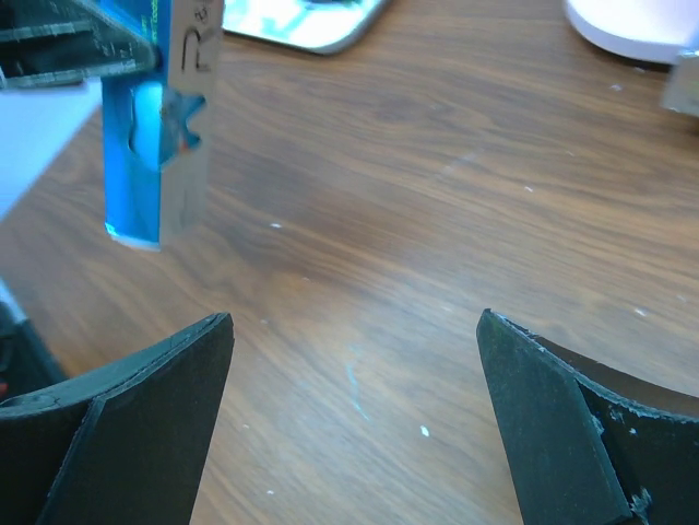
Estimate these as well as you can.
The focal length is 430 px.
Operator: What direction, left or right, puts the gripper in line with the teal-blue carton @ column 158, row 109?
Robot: Left.
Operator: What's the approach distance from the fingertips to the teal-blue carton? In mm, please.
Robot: That'd be 139 mm.
